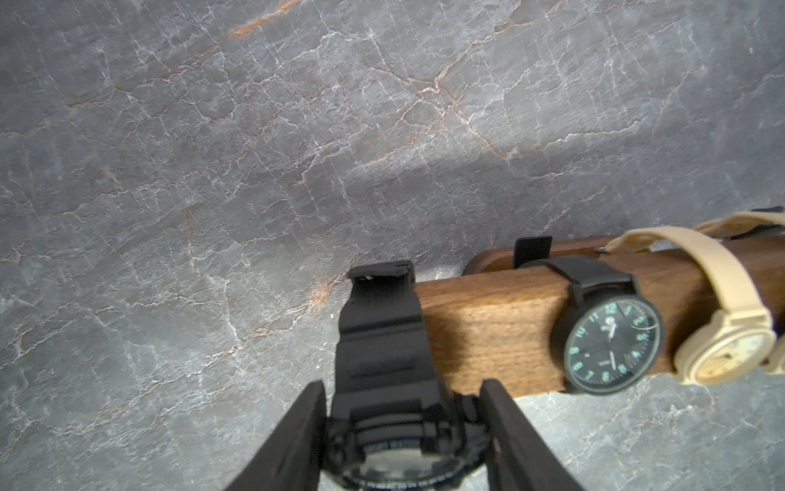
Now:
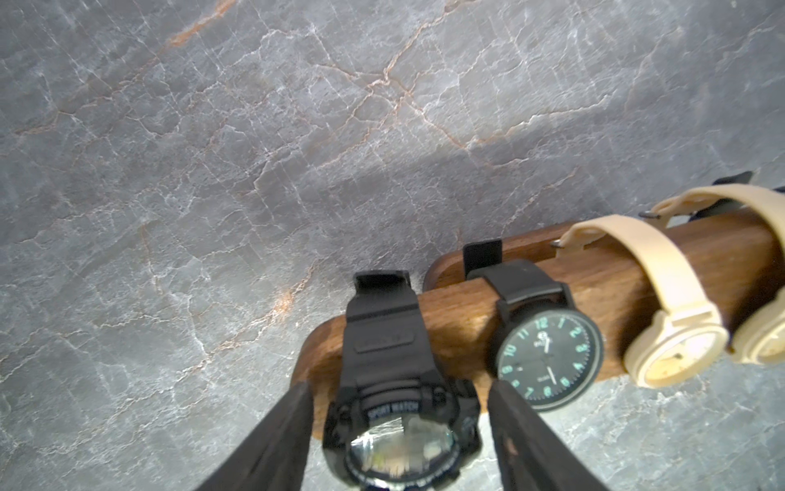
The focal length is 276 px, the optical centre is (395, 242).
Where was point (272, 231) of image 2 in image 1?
[315, 222]
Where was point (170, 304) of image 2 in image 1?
[207, 287]
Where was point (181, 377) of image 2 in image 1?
[211, 362]
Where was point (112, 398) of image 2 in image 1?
[137, 379]
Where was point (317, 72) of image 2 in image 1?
[371, 75]
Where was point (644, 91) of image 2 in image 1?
[670, 121]
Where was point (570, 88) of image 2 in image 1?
[604, 112]
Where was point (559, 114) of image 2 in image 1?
[593, 134]
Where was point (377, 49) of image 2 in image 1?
[430, 59]
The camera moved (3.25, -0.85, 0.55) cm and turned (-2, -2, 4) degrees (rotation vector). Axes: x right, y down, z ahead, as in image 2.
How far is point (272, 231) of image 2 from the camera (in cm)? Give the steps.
In image 1: (315, 222)
Lens distortion: small
With the camera's turn undone = (315, 222) rotated by (2, 2, -4) degrees = (324, 218)
Parallax in x = 324 - 272 = 52 px
Pixels from centre = 324 - 395 = -71 px
Depth = (focal length * move right - pixels from centre * move ahead) / parallax = (276 * 3.25 - (-71) * 0.55) / 52 = (897 - (-39.05)) / 52 = 936.05 / 52 = 18.0 cm
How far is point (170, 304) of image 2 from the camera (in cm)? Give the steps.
In image 1: (207, 287)
Lens distortion: small
With the camera's turn undone = (207, 287) rotated by (2, 2, -4) degrees = (225, 289)
Parallax in x = 225 - 170 = 55 px
Pixels from centre = 225 - 395 = -170 px
Depth = (focal length * move right - pixels from centre * move ahead) / parallax = (276 * 3.25 - (-170) * 0.55) / 55 = (897 - (-93.5)) / 55 = 990.5 / 55 = 18.0 cm
